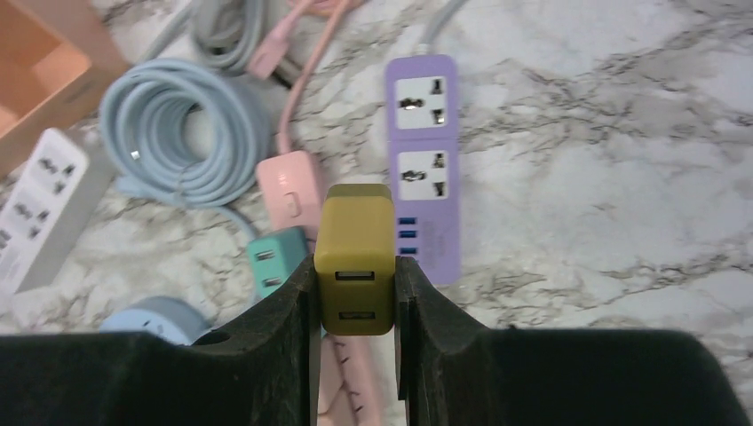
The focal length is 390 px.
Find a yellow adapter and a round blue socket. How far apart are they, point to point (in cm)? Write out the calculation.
Yellow adapter: pixel (353, 253), depth ≈ 11.8 cm
Round blue socket: pixel (161, 315), depth ≈ 32.0 cm
Gap in the image plane ≈ 18.9 cm
Depth gap = 32.0 - 11.8 = 20.2 cm
Distance = sqrt(gap in the image plane^2 + depth gap^2) = sqrt(18.9^2 + 20.2^2) = 27.7 cm
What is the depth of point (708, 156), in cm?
26.4
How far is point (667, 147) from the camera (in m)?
0.27
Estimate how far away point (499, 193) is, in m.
0.29
